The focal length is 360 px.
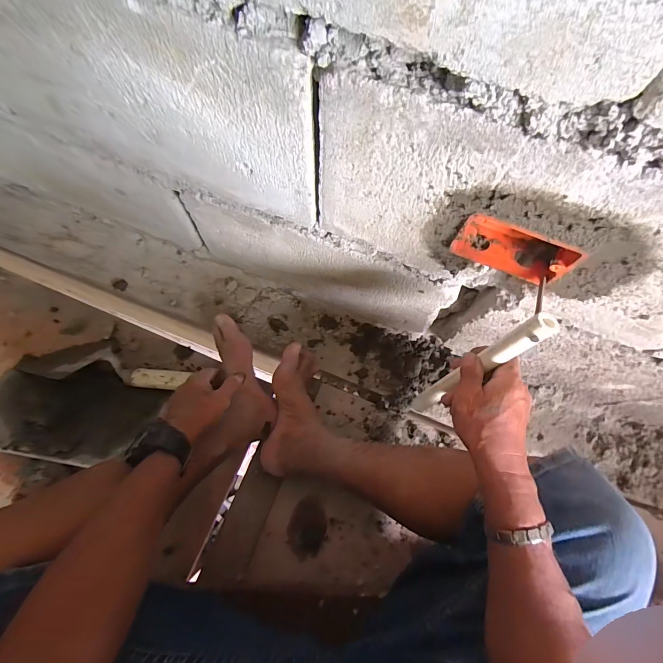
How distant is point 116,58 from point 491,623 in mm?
579

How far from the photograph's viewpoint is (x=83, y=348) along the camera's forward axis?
0.653 meters

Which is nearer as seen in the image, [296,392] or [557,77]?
[557,77]

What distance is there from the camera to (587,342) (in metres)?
0.435

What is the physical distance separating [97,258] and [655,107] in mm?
821

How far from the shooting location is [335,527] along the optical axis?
576 mm

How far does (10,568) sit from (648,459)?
85.9 cm

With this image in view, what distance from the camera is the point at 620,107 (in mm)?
205

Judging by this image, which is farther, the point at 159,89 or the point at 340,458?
the point at 340,458

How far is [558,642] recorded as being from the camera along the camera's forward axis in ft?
0.845

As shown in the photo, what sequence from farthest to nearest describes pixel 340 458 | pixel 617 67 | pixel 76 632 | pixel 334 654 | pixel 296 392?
pixel 296 392
pixel 340 458
pixel 334 654
pixel 76 632
pixel 617 67

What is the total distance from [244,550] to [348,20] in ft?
2.173

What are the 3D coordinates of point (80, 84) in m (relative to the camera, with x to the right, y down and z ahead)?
(-0.251, -0.247, 0.357)

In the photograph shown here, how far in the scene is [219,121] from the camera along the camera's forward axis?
1.074 feet

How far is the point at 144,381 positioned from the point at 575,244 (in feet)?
2.026

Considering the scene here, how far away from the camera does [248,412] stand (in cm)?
56.3

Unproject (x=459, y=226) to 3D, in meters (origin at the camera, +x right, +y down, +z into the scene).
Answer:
(0.119, -0.098, 0.331)

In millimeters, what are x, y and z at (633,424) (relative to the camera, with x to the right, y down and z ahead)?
(514, 158, 607)

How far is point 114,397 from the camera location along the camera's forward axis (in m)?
0.592

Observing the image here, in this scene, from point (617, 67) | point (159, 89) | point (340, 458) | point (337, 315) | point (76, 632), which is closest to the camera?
point (617, 67)

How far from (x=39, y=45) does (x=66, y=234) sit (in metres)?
0.484

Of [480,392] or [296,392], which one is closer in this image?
[480,392]

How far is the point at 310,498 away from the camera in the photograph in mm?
585
